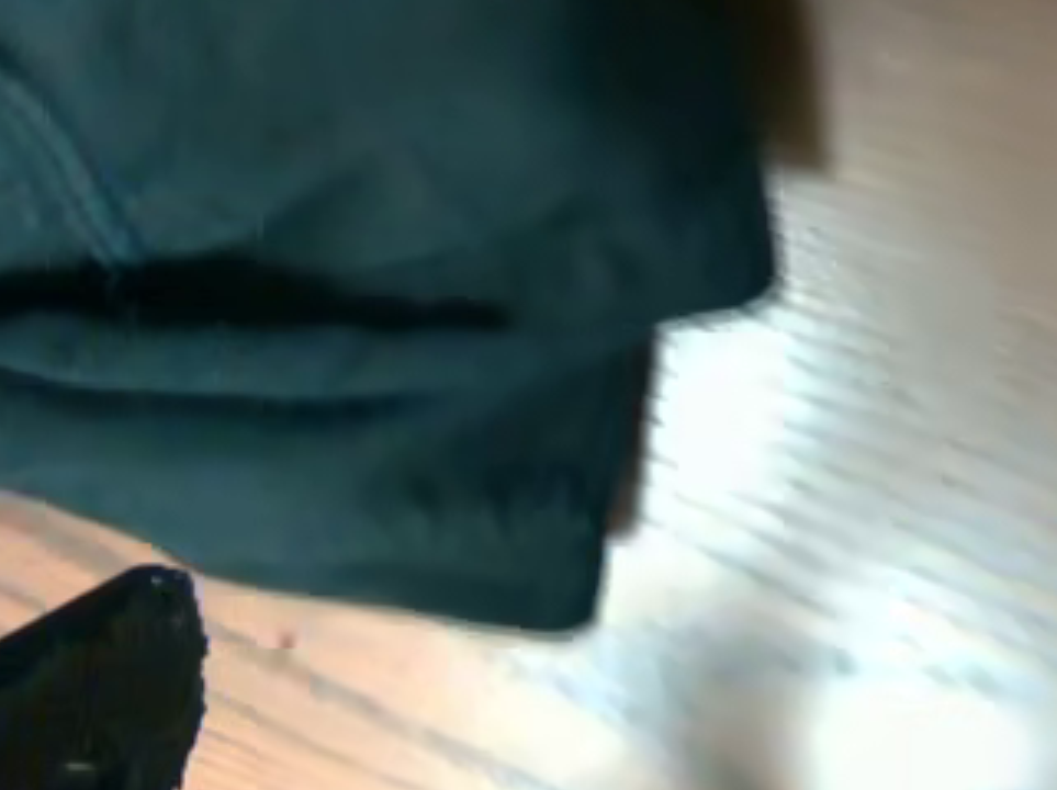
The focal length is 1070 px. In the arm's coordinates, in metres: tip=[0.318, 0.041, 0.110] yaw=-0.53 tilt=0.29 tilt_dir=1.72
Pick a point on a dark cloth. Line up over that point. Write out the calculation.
Dark cloth: pixel (192, 153)
Where the gripper would land: (797, 276)
Offset right in the image ≈ -0.098 m
Offset up in the image ≈ 0.028 m
Image right, in the arm's axes = (cos(yaw), sin(yaw)) = (cos(-0.53), sin(-0.53)) = (0.863, -0.506)
Image up, in the arm's axes = (-sin(yaw), cos(yaw)) = (0.506, 0.863)
Move = offset right × image right + offset up × image up = -0.098 × (0.863, -0.506) + 0.028 × (0.506, 0.863) = (-0.070, 0.074) m
New position = tip + move = (0.318, 0.041) + (-0.070, 0.074) = (0.248, 0.115) m
Distance to move = √((-0.070)² + 0.074²) = 0.102 m
Lined up already (within 0.02 m)? 0.102 ≥ 0.02, so no
